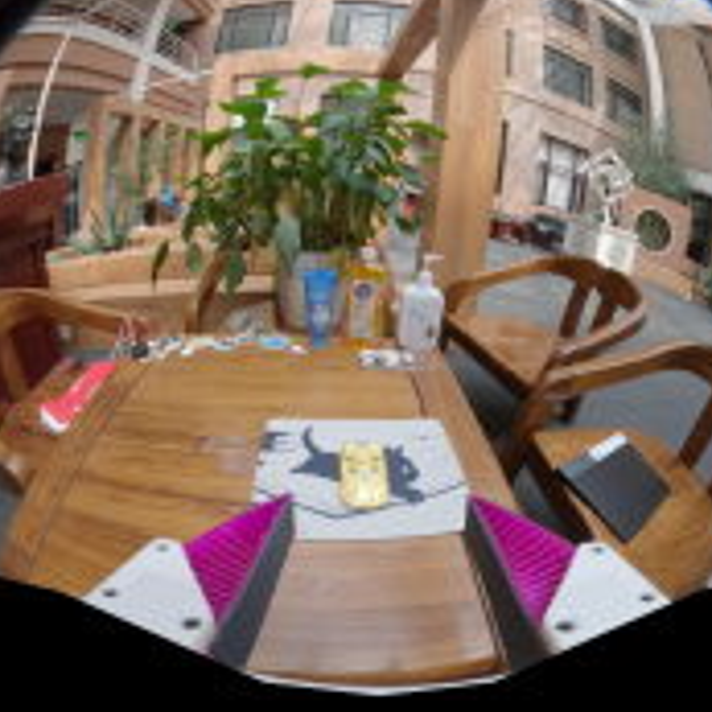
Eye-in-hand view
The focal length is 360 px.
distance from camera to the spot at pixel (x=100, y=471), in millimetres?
381 millimetres.
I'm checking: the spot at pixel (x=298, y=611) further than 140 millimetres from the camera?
Yes.
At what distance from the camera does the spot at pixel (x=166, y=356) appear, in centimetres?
67.2 centimetres.
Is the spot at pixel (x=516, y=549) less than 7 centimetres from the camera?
No.
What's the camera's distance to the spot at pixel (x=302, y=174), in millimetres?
1047 millimetres.
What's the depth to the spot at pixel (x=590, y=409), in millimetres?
1516 millimetres.
